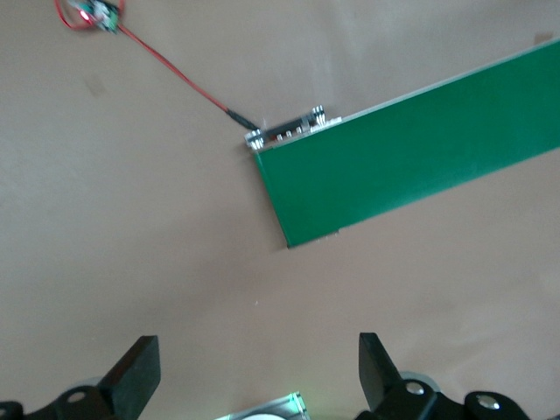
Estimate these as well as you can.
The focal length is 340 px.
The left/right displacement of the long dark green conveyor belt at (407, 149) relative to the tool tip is 187 millimeters right.
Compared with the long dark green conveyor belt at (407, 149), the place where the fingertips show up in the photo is lower.
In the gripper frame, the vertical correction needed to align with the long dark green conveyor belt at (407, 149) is 126 millimeters up.
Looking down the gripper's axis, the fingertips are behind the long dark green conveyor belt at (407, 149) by 330 millimeters.
